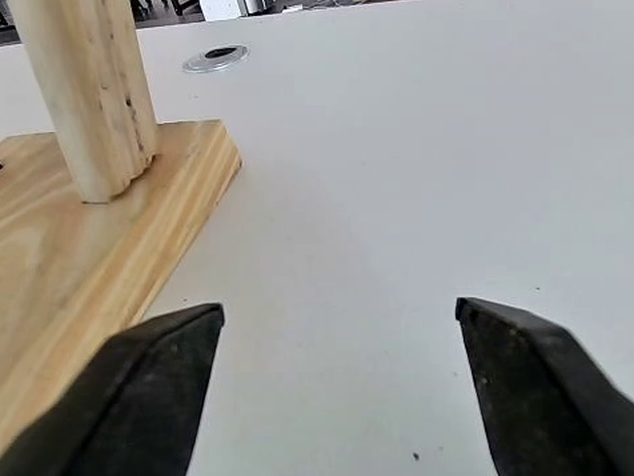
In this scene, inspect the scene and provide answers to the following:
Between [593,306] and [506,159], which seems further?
[506,159]

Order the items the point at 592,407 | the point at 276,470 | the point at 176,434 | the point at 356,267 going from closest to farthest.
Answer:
1. the point at 592,407
2. the point at 176,434
3. the point at 276,470
4. the point at 356,267

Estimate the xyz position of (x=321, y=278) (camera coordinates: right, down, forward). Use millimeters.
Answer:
(2, 16, 162)

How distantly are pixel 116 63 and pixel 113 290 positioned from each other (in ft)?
0.29

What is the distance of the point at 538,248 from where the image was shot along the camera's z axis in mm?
147

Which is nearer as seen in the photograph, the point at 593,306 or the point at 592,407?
the point at 592,407

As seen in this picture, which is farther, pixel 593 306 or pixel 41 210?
pixel 41 210

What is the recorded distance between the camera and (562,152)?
18.5 cm

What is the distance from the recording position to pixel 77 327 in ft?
0.45

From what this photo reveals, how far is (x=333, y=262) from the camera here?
168mm

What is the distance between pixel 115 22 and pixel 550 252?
186 mm

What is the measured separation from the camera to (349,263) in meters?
0.17

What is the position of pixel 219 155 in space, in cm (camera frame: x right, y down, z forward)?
(-5.1, -4.2, 22.0)

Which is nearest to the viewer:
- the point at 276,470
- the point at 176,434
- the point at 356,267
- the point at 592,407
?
the point at 592,407

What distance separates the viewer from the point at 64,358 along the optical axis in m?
0.13

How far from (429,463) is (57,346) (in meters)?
0.12

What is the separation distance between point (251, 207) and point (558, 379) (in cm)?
17.3

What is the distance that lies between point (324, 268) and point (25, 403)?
10.4 cm

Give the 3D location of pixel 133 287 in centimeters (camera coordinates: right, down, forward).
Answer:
(-7.0, 1.9, 16.2)

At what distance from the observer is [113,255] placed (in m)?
0.16

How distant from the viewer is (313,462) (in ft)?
0.36

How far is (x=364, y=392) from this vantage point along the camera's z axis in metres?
0.12

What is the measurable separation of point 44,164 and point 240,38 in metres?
0.25
